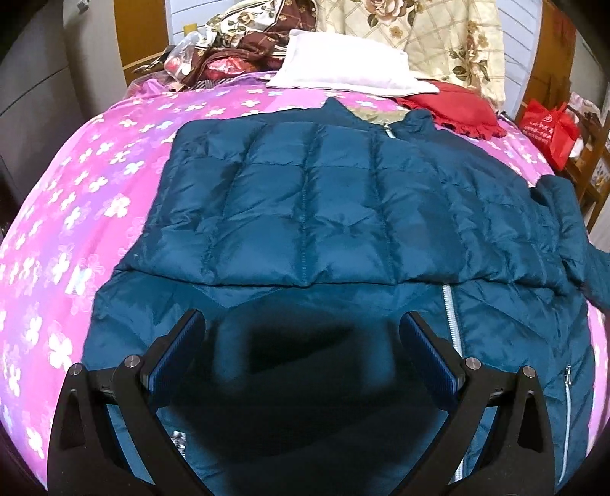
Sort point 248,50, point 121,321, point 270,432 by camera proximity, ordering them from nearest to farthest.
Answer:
point 270,432, point 121,321, point 248,50

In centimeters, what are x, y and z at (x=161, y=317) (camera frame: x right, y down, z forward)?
(-9.2, 4.4, 12.9)

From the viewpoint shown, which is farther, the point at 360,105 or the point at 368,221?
the point at 360,105

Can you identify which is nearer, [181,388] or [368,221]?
[181,388]

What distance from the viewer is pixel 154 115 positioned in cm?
39.9

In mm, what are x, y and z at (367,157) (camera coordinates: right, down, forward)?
(62, -87, 204)

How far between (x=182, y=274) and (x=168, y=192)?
81 mm

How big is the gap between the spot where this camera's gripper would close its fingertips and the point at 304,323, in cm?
0.9

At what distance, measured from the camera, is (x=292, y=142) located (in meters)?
0.215

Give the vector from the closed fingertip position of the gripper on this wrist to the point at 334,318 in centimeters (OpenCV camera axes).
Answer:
(1.9, 0.6, 0.4)

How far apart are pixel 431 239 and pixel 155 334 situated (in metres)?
0.197

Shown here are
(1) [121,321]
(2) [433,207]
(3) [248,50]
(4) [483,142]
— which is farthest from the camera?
(3) [248,50]

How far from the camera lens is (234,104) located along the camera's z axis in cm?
39.8

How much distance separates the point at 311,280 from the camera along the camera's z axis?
5.73 inches

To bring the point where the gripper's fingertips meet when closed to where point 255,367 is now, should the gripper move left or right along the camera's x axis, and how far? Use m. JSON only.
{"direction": "left", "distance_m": 0.026}

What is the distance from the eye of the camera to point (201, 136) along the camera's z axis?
0.211m

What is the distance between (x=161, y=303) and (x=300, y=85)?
554mm

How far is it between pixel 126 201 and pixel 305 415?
29.5cm

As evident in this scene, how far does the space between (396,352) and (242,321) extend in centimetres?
9.3

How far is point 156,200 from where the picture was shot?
17.7 cm

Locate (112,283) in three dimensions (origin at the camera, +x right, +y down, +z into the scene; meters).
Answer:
(-0.150, 0.026, 0.139)

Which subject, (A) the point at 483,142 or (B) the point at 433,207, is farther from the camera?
(A) the point at 483,142

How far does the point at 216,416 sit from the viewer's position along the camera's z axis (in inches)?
3.89

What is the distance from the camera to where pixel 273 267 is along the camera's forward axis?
0.146 m

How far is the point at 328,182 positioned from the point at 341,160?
0.034 meters

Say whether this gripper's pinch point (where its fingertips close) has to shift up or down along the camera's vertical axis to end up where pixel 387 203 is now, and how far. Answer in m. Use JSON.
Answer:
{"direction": "up", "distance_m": 0.070}

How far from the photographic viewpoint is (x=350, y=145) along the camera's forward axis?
8.40 inches
